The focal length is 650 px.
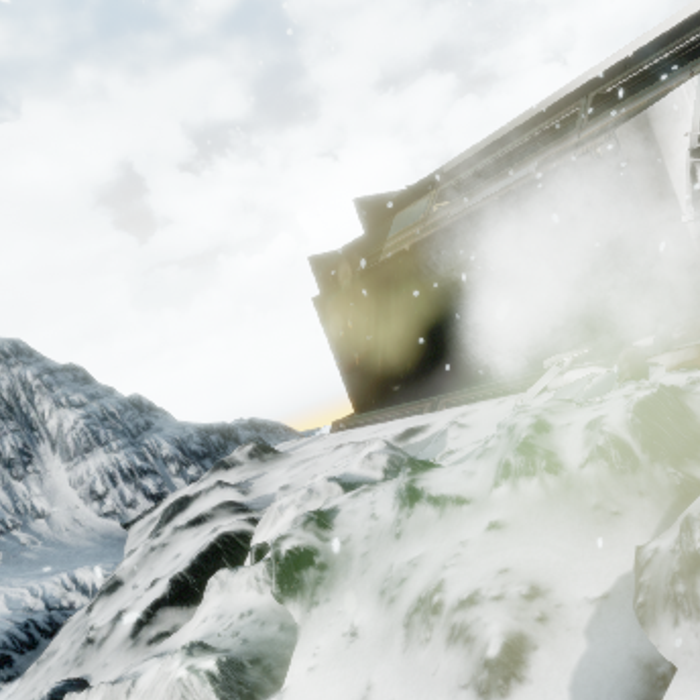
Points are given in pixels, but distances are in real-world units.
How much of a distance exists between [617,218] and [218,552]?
6.61m

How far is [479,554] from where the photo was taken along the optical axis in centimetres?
495

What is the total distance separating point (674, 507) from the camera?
14.4 feet

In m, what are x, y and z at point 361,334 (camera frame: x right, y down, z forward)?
(0.31, -0.32, 13.57)

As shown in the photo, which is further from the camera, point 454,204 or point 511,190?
point 454,204

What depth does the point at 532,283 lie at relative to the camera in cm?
969

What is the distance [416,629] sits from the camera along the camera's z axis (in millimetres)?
4704

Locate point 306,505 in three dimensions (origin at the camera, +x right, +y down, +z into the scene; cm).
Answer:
(-44, 174, 746)

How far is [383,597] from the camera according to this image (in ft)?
17.6

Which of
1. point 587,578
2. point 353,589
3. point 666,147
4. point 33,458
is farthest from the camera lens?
point 33,458

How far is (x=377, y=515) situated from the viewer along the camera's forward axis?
6359mm

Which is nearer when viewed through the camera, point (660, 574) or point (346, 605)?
point (660, 574)

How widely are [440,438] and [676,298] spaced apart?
3.61m

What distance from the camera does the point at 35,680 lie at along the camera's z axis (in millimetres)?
8173

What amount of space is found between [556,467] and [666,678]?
2.00 metres

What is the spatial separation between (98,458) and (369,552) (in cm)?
981

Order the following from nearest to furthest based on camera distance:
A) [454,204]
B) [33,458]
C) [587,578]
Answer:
1. [587,578]
2. [454,204]
3. [33,458]

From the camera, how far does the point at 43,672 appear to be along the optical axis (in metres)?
8.21

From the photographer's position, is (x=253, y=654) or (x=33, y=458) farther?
(x=33, y=458)

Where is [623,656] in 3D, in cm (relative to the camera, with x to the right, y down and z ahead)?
(158, 175, 357)

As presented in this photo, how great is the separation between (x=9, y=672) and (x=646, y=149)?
10.1 meters

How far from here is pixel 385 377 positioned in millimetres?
13328

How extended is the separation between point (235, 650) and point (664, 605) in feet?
12.0
